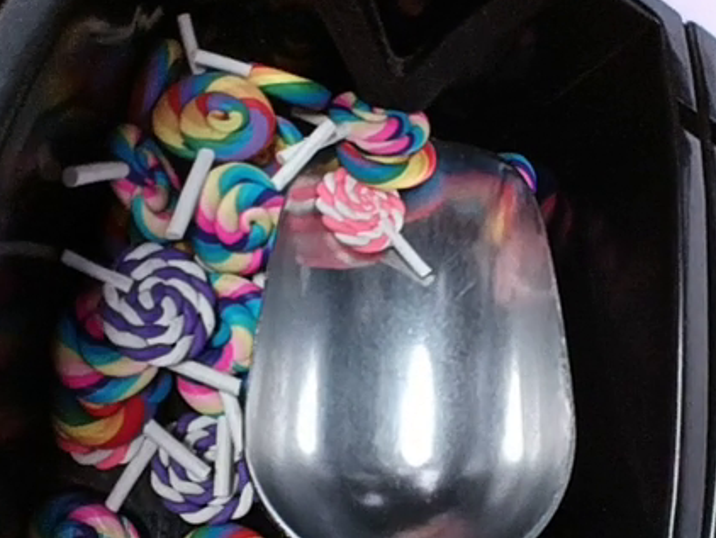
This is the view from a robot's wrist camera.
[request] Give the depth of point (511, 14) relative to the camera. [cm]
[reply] 10.2
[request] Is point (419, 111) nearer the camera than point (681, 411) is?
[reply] No
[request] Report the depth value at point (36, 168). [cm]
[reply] 7.9
